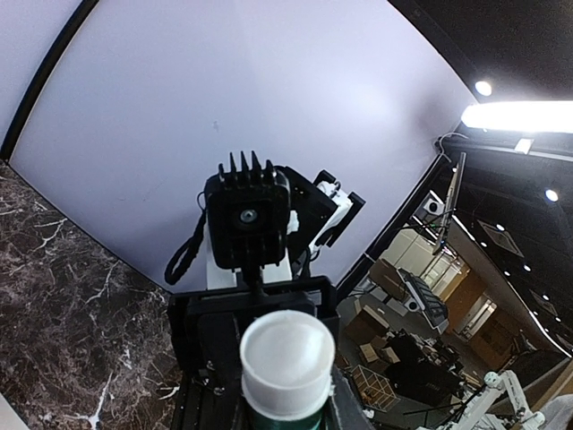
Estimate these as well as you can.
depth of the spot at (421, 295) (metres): 0.65
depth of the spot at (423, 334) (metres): 3.88
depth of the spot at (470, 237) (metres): 5.16
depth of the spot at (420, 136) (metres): 0.73
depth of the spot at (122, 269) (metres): 0.65
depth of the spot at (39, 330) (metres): 0.35
